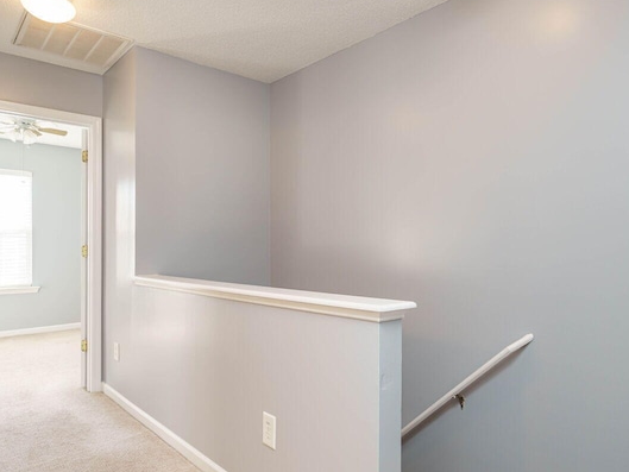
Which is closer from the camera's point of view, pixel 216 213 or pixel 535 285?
pixel 535 285

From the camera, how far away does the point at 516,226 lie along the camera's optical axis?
6.60ft

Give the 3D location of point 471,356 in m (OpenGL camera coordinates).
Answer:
(0.81, -0.62, -2.17)

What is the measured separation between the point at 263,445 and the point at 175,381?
0.87 m

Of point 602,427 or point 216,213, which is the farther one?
point 216,213

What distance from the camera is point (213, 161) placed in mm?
3330

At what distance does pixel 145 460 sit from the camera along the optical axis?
2.30 meters

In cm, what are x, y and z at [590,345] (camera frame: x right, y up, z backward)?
(116, -46, -174)

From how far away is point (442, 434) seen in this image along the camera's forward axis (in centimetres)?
231

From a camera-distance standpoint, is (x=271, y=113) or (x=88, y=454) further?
(x=271, y=113)

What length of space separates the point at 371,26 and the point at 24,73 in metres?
2.44

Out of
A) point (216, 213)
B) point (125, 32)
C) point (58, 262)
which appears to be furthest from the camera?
point (58, 262)

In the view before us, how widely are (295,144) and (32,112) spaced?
6.11 feet

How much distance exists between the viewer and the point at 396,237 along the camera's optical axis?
2573 mm

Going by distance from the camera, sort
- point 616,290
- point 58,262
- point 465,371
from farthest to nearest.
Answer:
1. point 58,262
2. point 465,371
3. point 616,290

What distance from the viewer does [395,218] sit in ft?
8.47

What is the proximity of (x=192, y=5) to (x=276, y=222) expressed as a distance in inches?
65.2

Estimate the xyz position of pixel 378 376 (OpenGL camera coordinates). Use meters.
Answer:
(0.21, -0.45, -1.36)

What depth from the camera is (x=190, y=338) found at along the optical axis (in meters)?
2.33

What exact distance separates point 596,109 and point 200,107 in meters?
2.56

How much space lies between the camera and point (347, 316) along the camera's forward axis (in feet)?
4.75

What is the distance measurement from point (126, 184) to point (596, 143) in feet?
9.16

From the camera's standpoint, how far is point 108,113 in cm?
338
